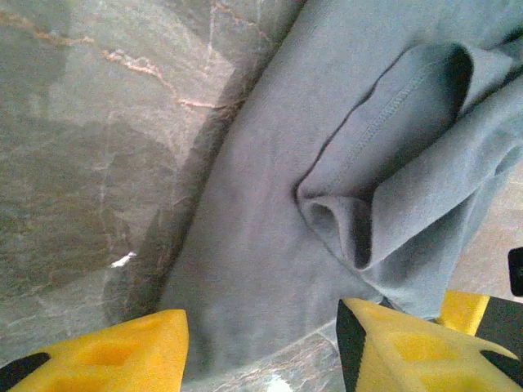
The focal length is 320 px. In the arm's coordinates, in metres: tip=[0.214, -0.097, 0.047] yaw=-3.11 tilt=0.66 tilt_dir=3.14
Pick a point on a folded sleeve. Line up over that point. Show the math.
Folded sleeve: at (392, 122)
Going straight down, the gripper lands at: (202, 256)
Gap right in the picture: about 0.105 m
Gap up in the picture: about 0.033 m
Picture right, in the arm's axes = (cos(yaw), sin(yaw)) = (cos(-3.11), sin(-3.11)) = (-1.000, -0.032)
Picture up, in the arm's axes = (-sin(yaw), cos(yaw)) = (0.032, -1.000)
Move = gap right * picture right + gap up * picture up = 0.105 * (-1.000, -0.032) + 0.033 * (0.032, -1.000) = (-0.104, -0.036) m
New position = tip + move = (0.214, -0.097) + (-0.104, -0.036) = (0.110, -0.133) m
Distance to move = sqrt((-0.104)^2 + (-0.036)^2) = 0.110 m
Lined up before the move (within 0.02 m)? 0.110 >= 0.02, so no
